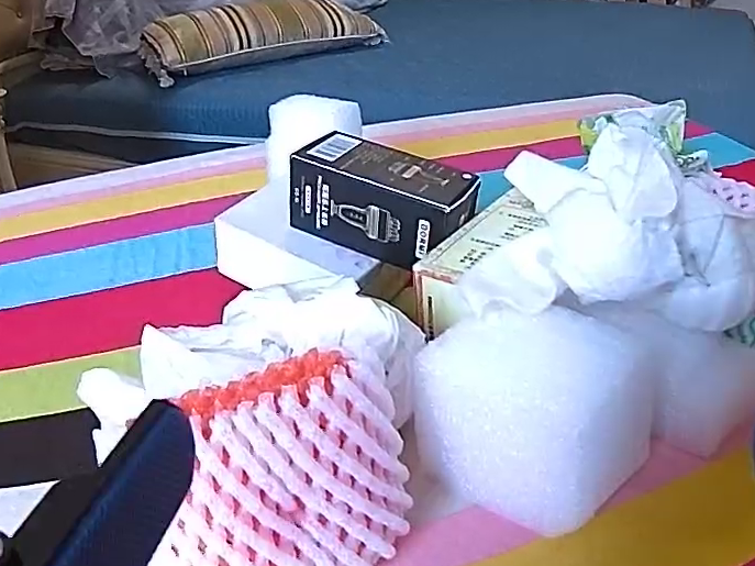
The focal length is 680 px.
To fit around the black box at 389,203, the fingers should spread 2.0 inches.
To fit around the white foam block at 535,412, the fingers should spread 3.1 inches.
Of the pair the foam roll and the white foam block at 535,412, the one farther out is the foam roll.
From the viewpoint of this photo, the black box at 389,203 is 11.9 inches away.
